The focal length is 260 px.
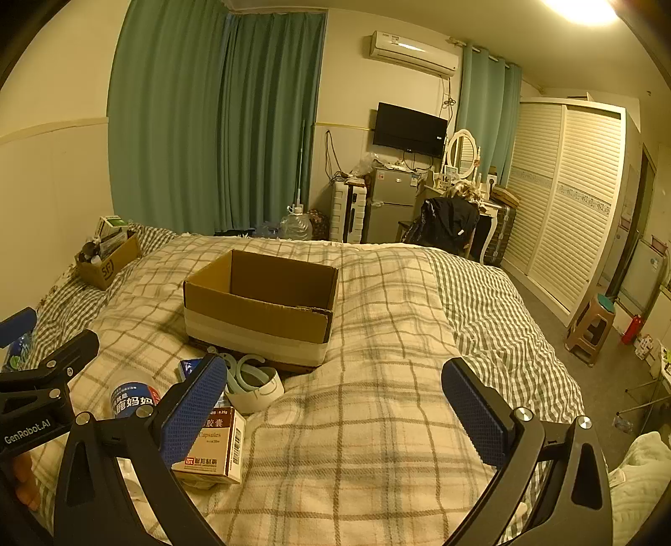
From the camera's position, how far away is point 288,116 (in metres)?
2.073

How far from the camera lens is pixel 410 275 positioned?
0.562 metres

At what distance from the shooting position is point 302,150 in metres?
2.256

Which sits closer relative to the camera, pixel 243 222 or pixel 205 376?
pixel 205 376

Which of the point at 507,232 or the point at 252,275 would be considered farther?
the point at 507,232

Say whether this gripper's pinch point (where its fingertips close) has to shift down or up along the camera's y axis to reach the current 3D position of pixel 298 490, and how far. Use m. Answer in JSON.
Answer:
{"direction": "down", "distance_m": 0.140}

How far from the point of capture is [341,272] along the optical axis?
606 millimetres

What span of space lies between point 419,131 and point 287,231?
160.7 centimetres

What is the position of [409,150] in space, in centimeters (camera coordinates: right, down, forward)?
(72.9, -128.1, 222.6)

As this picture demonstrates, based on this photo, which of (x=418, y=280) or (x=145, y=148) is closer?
(x=418, y=280)

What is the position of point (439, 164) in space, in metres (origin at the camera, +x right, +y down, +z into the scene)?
(1.062, -1.195, 2.303)

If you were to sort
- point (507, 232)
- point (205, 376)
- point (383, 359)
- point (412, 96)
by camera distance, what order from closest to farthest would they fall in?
point (205, 376), point (383, 359), point (412, 96), point (507, 232)

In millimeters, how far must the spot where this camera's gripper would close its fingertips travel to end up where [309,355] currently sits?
233

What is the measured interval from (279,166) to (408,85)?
1540mm

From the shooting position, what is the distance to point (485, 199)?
88.50 inches

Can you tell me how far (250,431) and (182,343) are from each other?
0.616ft

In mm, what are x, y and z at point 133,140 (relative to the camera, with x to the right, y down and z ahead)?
(-1010, -708, 851)

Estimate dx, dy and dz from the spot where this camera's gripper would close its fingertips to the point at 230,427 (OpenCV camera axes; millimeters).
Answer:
(-98, 99, 69)

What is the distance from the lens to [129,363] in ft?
0.804

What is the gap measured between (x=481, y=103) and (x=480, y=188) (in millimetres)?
986

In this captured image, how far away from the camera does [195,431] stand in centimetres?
7.2

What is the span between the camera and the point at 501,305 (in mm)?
592

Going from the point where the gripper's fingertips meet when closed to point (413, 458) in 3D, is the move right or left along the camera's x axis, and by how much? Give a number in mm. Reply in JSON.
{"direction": "right", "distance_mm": 71}

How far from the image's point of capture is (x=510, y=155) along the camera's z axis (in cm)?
220.6

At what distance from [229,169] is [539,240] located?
3.160 m

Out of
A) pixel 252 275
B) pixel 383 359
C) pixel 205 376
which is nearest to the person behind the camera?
pixel 205 376

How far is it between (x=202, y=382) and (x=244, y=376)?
278 mm
